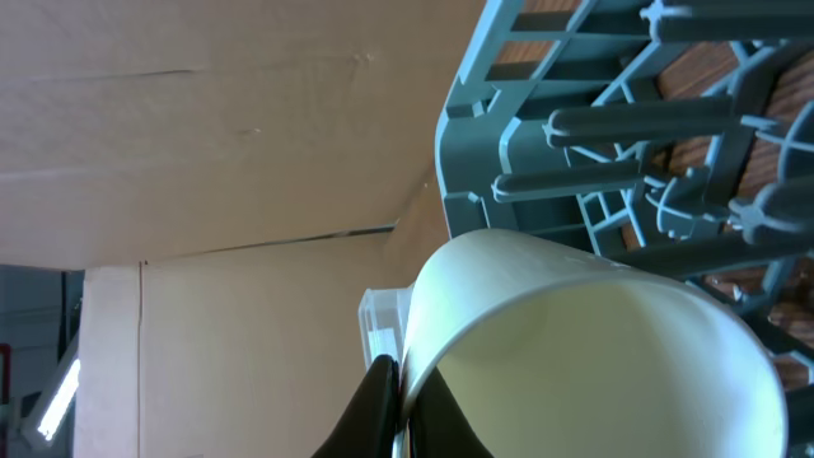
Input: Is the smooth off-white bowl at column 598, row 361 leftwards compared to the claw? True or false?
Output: false
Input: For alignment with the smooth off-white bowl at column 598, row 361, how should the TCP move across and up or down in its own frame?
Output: right: 6.2 cm, then down: 2.2 cm
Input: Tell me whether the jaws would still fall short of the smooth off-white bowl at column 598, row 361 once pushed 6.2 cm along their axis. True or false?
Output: false
